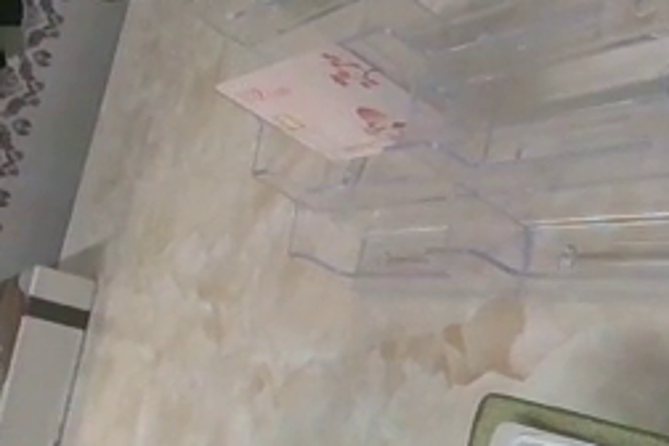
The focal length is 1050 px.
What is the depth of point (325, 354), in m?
0.40
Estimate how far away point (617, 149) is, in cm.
29.9
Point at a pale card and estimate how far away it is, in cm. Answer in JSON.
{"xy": [322, 104], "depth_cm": 34.5}
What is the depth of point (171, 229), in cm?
58.6
